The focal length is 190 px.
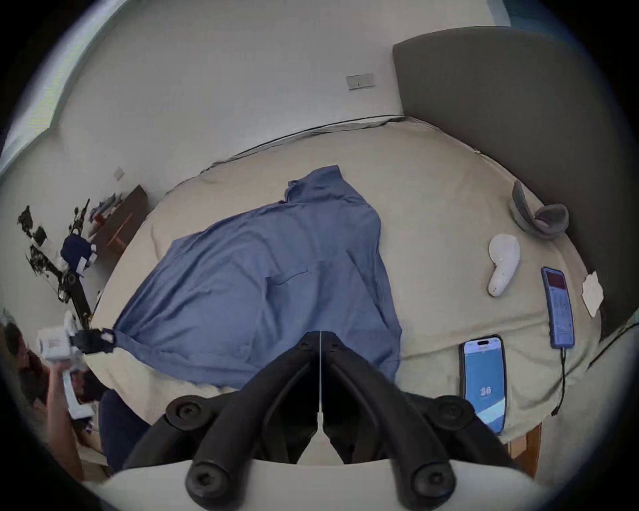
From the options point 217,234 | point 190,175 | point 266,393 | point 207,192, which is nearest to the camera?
point 266,393

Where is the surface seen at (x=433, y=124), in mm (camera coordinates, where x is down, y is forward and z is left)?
(-674, 703, -583)

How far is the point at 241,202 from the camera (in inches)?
23.70

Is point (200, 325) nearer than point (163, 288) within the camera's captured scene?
Yes

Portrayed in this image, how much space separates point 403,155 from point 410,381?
2.109 ft

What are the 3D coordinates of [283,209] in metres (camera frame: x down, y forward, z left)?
(-0.125, 0.493, 0.096)

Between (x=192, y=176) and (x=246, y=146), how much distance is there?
540 millimetres

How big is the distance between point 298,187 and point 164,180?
153.0 centimetres

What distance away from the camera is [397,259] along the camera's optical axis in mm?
312

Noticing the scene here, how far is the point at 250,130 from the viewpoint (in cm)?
104.6

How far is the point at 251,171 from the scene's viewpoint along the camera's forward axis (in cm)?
79.1

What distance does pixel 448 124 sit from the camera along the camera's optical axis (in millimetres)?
582

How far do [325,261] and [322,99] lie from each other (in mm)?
1157

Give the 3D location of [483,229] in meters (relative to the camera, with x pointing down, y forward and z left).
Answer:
(-0.056, 0.294, -0.339)

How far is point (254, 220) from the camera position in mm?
500

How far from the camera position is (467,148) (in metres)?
0.505

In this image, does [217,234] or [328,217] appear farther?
[217,234]

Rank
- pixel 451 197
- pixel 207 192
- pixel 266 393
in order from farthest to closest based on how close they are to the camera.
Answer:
pixel 207 192 > pixel 451 197 > pixel 266 393

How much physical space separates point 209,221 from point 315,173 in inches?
15.71

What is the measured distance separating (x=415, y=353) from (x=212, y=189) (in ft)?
3.316

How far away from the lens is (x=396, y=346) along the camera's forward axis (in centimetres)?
22.0

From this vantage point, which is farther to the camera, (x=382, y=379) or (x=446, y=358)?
(x=446, y=358)

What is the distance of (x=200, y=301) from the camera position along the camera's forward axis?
363mm
